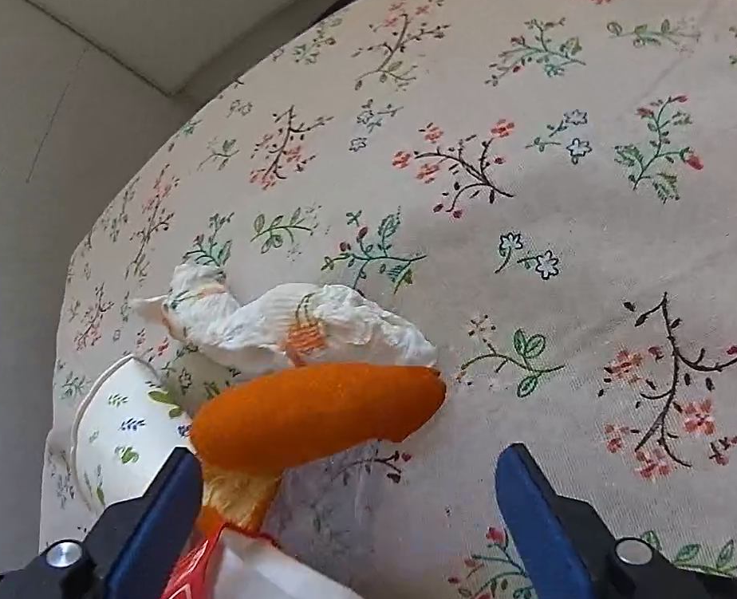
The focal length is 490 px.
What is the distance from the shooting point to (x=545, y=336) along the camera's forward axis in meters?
0.15

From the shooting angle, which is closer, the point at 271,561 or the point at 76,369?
the point at 271,561

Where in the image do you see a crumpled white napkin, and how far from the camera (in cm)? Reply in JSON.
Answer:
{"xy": [280, 322], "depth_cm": 17.6}

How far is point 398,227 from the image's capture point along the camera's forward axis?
18.7 cm

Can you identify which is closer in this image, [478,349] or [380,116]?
[478,349]

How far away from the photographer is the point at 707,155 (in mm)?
138

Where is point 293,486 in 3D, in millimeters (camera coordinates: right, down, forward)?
(-30, 76, 189)

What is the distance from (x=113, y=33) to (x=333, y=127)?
2.460 feet

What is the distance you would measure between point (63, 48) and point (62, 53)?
14mm

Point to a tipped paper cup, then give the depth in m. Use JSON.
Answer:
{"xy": [120, 434], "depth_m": 0.182}

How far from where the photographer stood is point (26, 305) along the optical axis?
0.49 meters

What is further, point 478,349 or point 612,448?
point 478,349

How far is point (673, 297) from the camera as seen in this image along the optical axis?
0.13m

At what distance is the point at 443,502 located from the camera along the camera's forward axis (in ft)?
0.51

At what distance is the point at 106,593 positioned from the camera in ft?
0.20

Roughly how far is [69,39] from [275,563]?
911 millimetres

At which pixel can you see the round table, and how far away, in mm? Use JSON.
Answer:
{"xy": [679, 202], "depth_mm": 139}

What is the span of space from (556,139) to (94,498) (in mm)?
246

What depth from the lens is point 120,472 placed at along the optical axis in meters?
0.17

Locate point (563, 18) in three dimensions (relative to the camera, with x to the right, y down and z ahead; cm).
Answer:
(9.5, -13.8, 19.8)
